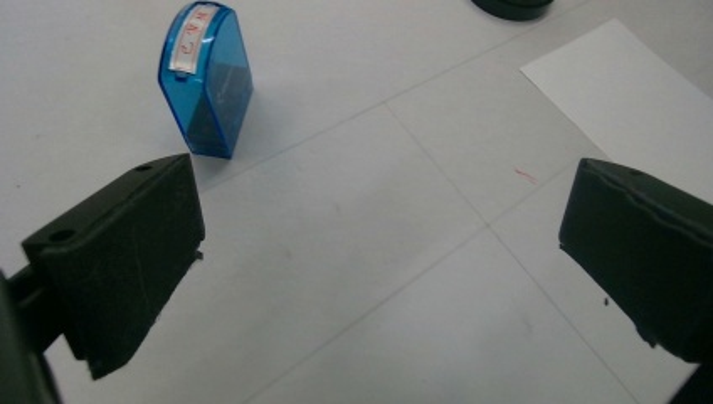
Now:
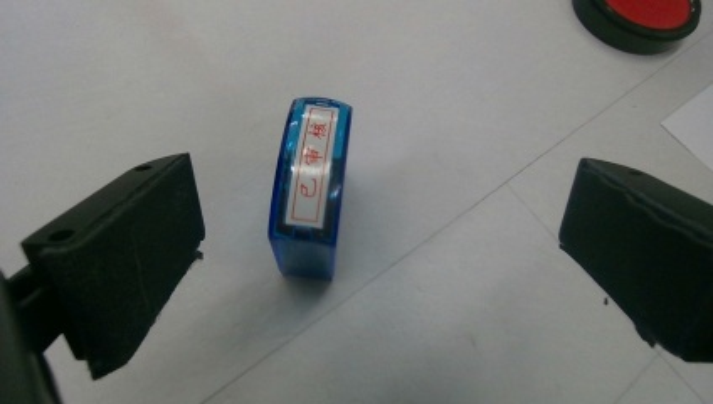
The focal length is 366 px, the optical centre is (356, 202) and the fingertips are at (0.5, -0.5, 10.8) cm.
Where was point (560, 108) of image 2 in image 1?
[438, 54]
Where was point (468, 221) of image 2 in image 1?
[347, 126]
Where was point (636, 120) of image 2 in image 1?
[500, 66]
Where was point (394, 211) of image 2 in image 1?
[289, 116]
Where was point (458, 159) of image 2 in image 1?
[347, 84]
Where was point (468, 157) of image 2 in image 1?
[356, 83]
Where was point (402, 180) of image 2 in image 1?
[299, 96]
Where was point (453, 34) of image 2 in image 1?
out of view
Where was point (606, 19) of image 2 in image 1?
out of view
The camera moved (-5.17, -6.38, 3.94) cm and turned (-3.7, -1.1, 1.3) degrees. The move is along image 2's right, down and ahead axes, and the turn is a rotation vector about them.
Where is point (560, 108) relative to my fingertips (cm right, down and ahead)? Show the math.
Same point in image 1: (438, 54)
Lens distortion: small
Without the rotation = (438, 54) rotated by (3.7, 1.1, -1.3) degrees = (444, 23)
Parallax in x = 444 - 560 = -116 px
Pixels from centre = 444 - 356 = 88 px
Depth = (focal length · move right - pixels from centre · move ahead) / parallax = (366 · (-5.17) - 88 · 3.94) / (-116) = (-1892.22 - 346.72) / (-116) = -2238.94 / (-116) = 19.3 cm
Right of the camera = (x - centre x) · depth / focal length = (560 - 356) · 19.3 / 366 = 10.8 cm
Down from the camera = (y - centre y) · depth / focal length = (108 - 202) · 19.3 / 366 = -5.0 cm
From the fingertips = (right, down, depth) - fingertips = (10.8, -5.0, 19.3) - (0.5, -0.5, 10.8) = (10.3, -4.5, 8.5) cm
Would the fingertips close on that exact spot? no
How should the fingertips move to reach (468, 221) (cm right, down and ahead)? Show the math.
Same point in image 1: (347, 126)
Lens distortion: small
Without the rotation = (347, 126) rotated by (3.7, 1.1, -1.3) degrees = (352, 101)
Parallax in y = 101 - 221 = -120 px
Pixels from centre = 101 - 202 = -101 px
Depth = (focal length · move down - pixels from centre · move ahead) / parallax = (366 · (-6.38) - (-101) · 3.94) / (-120) = (-2335.08 - (-397.94)) / (-120) = -1937.14 / (-120) = 16.1 cm
Right of the camera = (x - centre x) · depth / focal length = (468 - 356) · 16.1 / 366 = 4.9 cm
Down from the camera = (y - centre y) · depth / focal length = (221 - 202) · 16.1 / 366 = 0.8 cm
From the fingertips = (right, down, depth) - fingertips = (4.9, 0.8, 16.1) - (0.5, -0.5, 10.8) = (4.4, 1.3, 5.3) cm
Would the fingertips close on that exact spot? no
